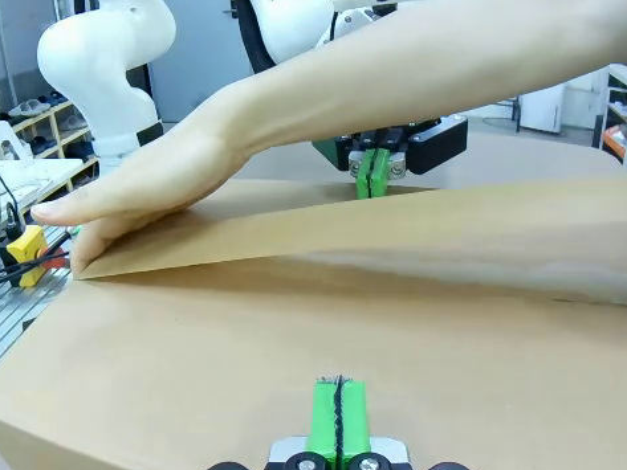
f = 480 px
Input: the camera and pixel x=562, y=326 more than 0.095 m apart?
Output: yes
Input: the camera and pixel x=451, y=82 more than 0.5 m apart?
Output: no
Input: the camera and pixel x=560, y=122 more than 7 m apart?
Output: no
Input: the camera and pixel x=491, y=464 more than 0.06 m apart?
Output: yes
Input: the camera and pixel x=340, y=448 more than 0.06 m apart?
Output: yes
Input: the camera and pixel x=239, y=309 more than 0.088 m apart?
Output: yes
